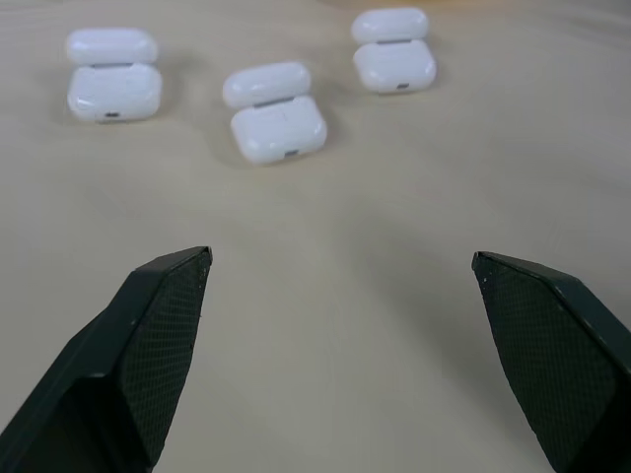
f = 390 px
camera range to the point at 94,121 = 9.4 inches.
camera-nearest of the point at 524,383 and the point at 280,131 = The point at 524,383.
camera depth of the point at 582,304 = 2.6 inches.
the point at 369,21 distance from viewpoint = 9.6 inches.
